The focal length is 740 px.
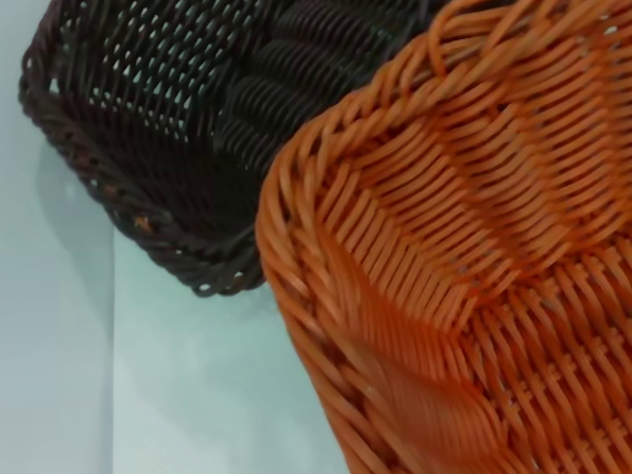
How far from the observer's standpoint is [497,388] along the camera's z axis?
0.266 metres

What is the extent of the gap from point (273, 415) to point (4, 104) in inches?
8.03

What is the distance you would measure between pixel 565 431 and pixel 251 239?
12.6 cm

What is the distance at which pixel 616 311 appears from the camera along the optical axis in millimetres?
262

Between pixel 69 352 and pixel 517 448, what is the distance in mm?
220

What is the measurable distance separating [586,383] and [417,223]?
82 millimetres

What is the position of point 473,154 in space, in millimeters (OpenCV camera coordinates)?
(47, -25, 227)

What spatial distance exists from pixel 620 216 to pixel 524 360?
0.060 metres

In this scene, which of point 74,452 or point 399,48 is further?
point 74,452

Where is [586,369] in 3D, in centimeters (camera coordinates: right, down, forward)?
(9.1, 4.5, 25.8)

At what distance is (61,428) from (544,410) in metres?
0.222

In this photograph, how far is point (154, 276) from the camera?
0.383 m

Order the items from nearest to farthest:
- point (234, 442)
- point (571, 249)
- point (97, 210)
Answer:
point (571, 249) → point (234, 442) → point (97, 210)

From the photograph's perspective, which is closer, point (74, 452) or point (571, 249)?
point (571, 249)

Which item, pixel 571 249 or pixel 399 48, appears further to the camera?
pixel 571 249

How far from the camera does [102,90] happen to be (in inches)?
13.06

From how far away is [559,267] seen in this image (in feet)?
0.895

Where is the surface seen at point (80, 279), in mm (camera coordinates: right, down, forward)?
(-122, 22, 383)

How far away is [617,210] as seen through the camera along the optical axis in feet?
0.850

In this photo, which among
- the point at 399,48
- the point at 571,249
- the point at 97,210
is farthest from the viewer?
the point at 97,210

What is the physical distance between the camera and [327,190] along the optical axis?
214mm

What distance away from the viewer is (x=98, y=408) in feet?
1.226

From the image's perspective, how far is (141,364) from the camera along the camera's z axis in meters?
0.374
